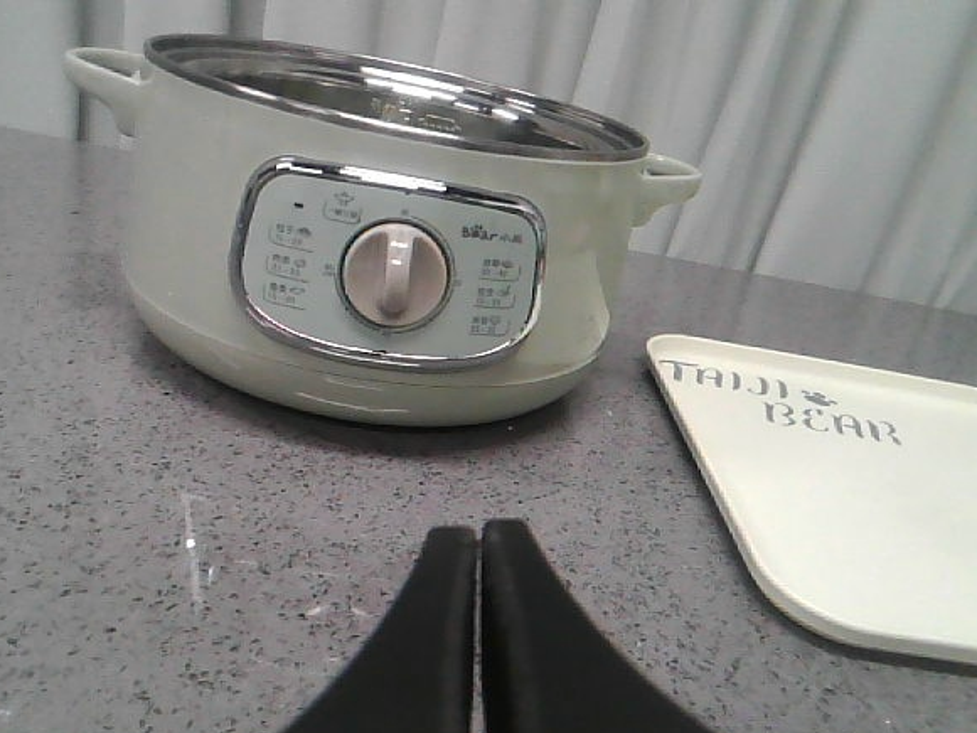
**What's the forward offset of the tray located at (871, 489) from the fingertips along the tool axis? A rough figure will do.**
25 cm.

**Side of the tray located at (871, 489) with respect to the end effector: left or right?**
Right.

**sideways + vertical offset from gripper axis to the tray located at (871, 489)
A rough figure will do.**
Right 20 cm / down 13 cm.

